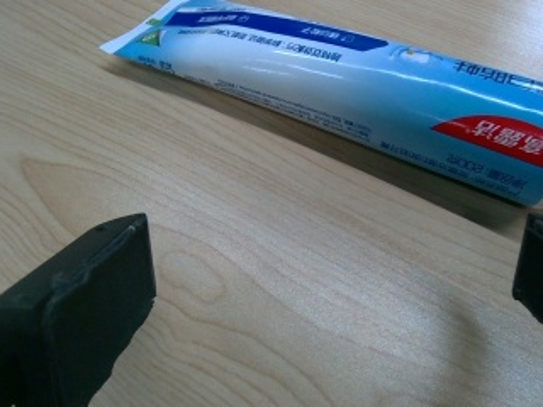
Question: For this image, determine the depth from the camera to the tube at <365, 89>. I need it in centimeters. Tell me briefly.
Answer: 12.0 centimeters or so.

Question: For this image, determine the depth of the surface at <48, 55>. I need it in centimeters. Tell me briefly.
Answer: 19.0 centimeters or so.

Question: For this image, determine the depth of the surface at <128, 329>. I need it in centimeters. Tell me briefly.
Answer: 7.8 centimeters or so.

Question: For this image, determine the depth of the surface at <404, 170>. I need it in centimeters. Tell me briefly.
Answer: 13.6 centimeters or so.

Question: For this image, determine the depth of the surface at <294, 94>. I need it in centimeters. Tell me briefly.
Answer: 13.4 centimeters or so.

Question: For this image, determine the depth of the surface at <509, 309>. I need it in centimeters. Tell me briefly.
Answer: 10.6 centimeters or so.

